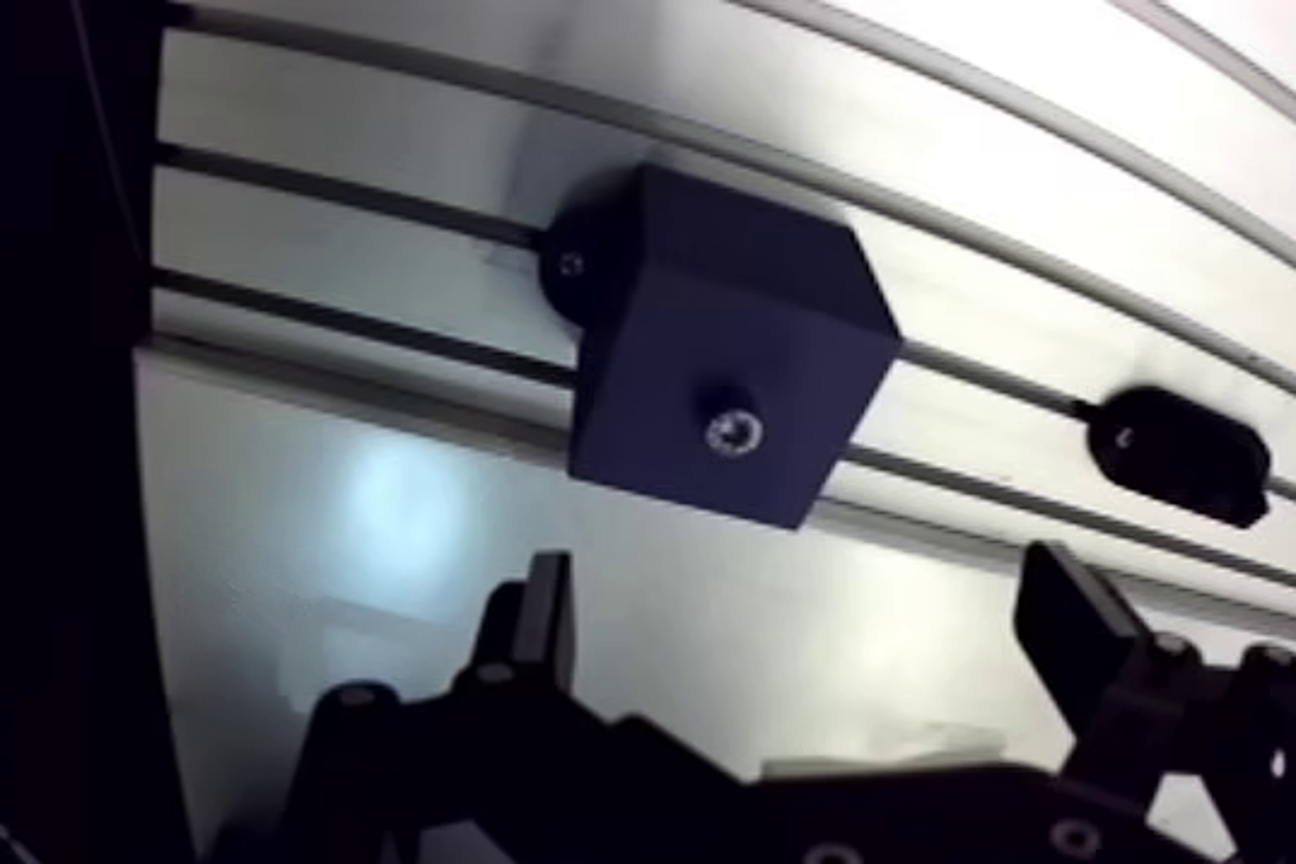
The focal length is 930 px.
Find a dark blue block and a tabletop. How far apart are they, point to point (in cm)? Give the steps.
Dark blue block: at (717, 339), depth ~ 24.3 cm
Tabletop: at (418, 520), depth ~ 36.2 cm
Offset in the image plane ~ 12.1 cm
Depth offset = 36.2 - 24.3 = 11.9 cm
Total distance = sqrt(offset in the image plane**2 + depth offset**2) = sqrt(12.1**2 + 11.9**2) = 17.0 cm
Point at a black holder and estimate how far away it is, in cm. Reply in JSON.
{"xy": [1176, 452], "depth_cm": 33.3}
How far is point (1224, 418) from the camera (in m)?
0.34
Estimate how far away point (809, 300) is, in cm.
24.4
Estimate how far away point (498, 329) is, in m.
0.32
